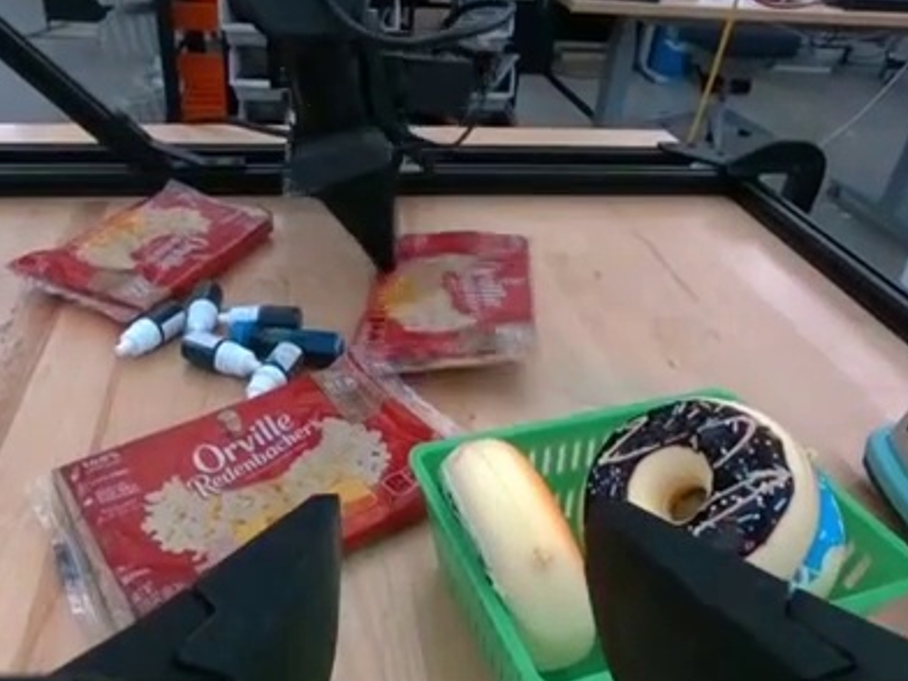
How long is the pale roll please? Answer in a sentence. Taking its longest dimension, the pale roll measures about 77 millimetres.
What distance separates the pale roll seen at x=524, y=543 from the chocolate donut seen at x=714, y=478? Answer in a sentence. A string stretched from the pale roll to the chocolate donut would measure 74 millimetres.
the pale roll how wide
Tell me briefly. Measured across, the pale roll comes to 29 millimetres.
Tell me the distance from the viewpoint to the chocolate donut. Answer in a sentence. The chocolate donut has a depth from the camera of 252 millimetres.
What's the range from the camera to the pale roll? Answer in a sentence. From the viewpoint of this photo, the pale roll is 228 millimetres away.
